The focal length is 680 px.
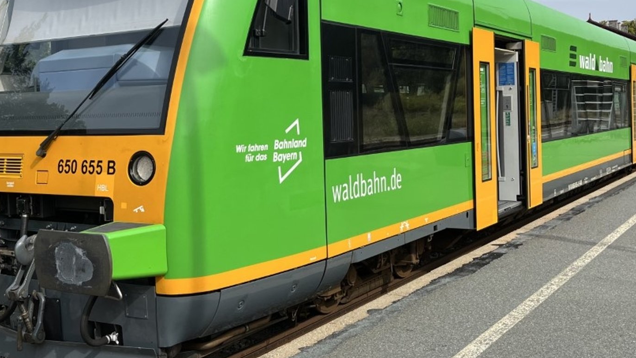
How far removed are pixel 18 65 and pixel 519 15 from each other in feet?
20.5

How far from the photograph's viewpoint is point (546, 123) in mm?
9571

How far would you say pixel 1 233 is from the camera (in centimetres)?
454

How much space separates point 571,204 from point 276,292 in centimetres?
887

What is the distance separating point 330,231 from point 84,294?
1.79 m

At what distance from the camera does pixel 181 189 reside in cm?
372

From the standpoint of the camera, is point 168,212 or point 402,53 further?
point 402,53

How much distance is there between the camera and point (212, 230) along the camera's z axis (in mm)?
3848

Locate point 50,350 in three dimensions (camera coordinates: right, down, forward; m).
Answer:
(-1.60, 1.02, 4.08)

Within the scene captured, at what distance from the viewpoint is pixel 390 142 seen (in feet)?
18.2

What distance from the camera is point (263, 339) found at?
207 inches

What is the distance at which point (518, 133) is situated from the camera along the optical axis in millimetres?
8797

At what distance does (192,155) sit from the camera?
3.73 m

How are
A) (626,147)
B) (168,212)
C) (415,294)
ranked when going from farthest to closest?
(626,147), (415,294), (168,212)

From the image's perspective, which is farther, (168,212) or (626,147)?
(626,147)

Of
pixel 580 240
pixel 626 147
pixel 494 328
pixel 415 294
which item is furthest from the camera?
pixel 626 147

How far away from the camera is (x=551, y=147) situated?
9817 millimetres

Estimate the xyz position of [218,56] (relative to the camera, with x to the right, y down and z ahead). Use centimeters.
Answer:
(-57, -71, 387)

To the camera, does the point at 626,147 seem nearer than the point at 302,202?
No

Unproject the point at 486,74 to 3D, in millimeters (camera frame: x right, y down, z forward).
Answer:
(1844, -1152, 7484)

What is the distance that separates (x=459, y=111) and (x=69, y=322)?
14.0ft

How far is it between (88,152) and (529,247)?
5.85 m

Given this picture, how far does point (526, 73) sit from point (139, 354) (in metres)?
6.51
